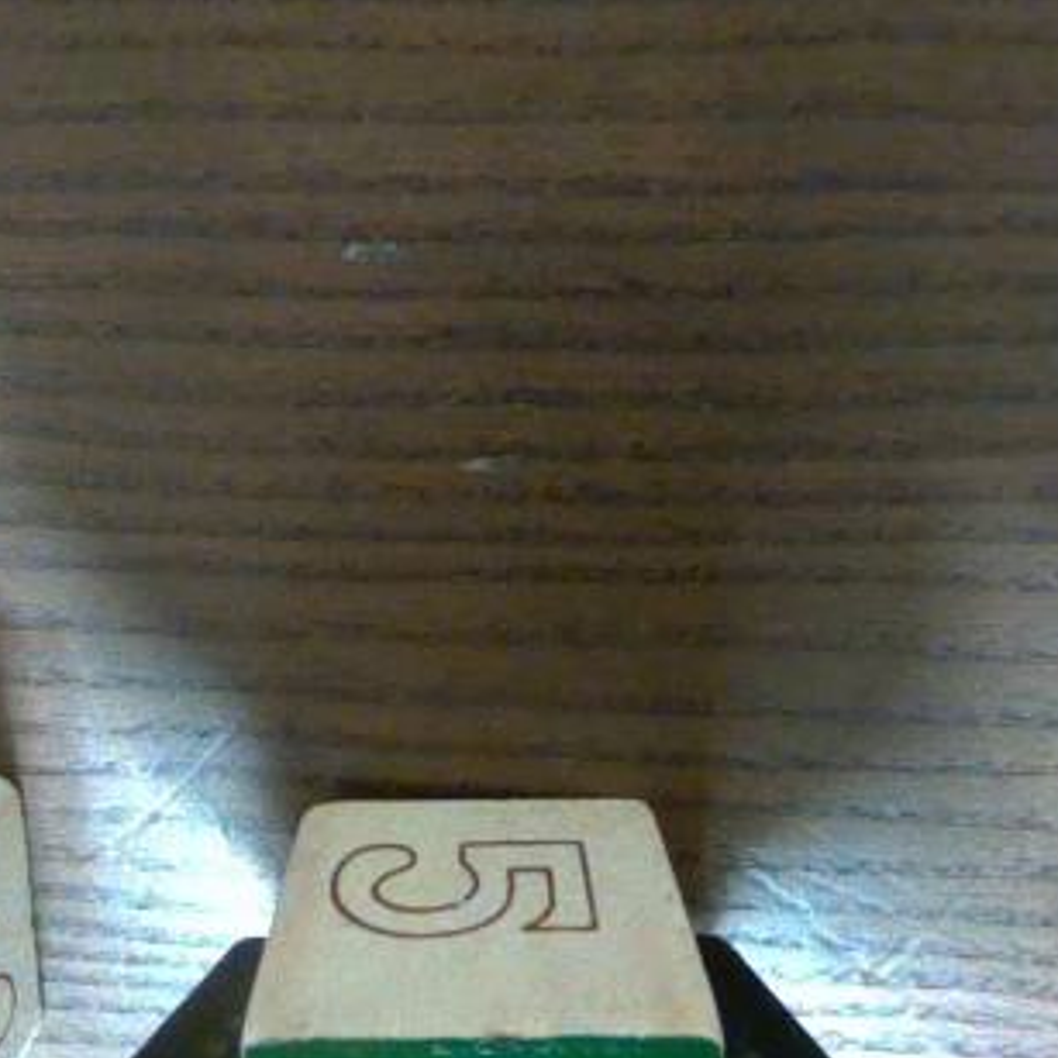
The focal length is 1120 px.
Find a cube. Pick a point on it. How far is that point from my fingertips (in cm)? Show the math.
Where the fingertips would meet: at (448, 1007), depth ≈ 9.5 cm
Cube: at (477, 1018), depth ≈ 7.1 cm
Ahead = object depth − fingertip depth = 7.1 − 9.5 = -2.4 cm
Right of the fingertips ≈ 0.2 cm
Down from the fingertips ≈ -0.8 cm
Distance = √(ahead² + right² + down²) = √((-2.4)² + 0.2² + (-0.8)²) = 2.5 cm
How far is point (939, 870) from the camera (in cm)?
9.6
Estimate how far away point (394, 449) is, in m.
0.09
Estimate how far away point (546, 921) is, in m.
0.08
